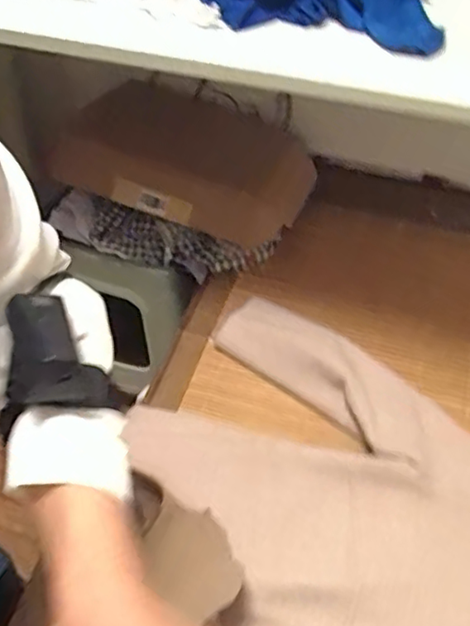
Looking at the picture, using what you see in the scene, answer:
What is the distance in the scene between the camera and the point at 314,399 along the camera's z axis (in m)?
0.813

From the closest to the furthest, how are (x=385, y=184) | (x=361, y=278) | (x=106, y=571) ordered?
(x=106, y=571) → (x=361, y=278) → (x=385, y=184)

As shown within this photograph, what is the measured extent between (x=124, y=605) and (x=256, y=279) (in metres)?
0.760

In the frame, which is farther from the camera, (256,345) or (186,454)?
(256,345)

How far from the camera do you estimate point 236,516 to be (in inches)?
28.05

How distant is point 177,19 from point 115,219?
40.9cm

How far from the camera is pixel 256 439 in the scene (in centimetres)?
75.6

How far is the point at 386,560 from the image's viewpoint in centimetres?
67.6

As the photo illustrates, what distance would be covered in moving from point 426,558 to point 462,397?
0.821 feet

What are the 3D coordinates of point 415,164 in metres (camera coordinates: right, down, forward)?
(0.317, -0.261, 1.037)

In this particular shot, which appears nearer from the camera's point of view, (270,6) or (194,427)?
(270,6)

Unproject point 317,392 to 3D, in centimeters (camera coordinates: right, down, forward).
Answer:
(11.2, 10.8, 80.8)

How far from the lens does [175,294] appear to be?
1016 mm

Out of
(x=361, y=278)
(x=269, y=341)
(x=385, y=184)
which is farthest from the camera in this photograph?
(x=385, y=184)

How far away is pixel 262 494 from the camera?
2.372 ft

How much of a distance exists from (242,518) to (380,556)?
0.539 ft

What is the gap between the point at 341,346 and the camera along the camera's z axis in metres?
0.826

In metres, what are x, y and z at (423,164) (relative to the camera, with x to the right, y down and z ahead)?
(0.328, -0.258, 1.028)

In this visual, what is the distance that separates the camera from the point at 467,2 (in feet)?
2.410

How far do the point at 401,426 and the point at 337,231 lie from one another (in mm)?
413

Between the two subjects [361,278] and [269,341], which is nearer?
[269,341]

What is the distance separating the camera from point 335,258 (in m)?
1.009

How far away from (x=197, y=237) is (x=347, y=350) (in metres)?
0.309
